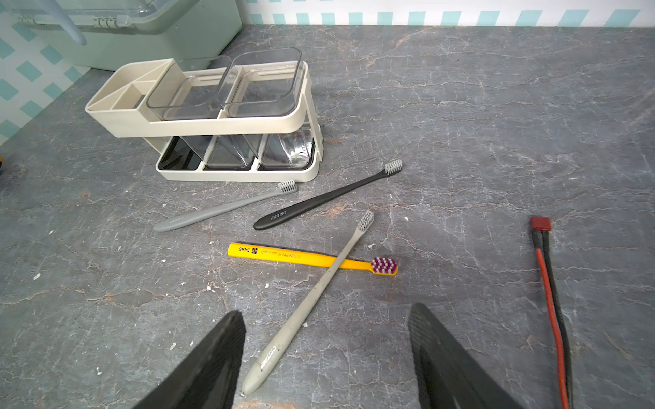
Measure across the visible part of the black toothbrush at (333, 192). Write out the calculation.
Actual size ≈ 18.7 cm
Opposite edges: (253, 227), (403, 163)
Apparent size = √((403 - 253)² + (227 - 163)²) = 163 px
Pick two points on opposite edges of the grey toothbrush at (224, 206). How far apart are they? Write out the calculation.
Actual size ≈ 18.3 cm
Opposite edges: (153, 229), (296, 184)
Apparent size = √((296 - 153)² + (229 - 184)²) = 150 px
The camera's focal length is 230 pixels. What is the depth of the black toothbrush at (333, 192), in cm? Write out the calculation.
Depth = focal length · actual size / apparent size = 230 · 18.7 / 163 = 26.4 cm
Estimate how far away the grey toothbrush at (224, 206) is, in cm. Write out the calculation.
Depth = focal length · actual size / apparent size = 230 · 18.3 / 150 = 28.1 cm
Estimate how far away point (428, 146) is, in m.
0.29
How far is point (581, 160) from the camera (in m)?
0.25
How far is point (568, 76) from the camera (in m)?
0.31
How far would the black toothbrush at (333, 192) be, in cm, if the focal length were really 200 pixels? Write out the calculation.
Depth = focal length · actual size / apparent size = 200 · 18.7 / 163 = 22.9 cm
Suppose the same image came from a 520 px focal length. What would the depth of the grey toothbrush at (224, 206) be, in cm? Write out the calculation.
Depth = focal length · actual size / apparent size = 520 · 18.3 / 150 = 63.4 cm
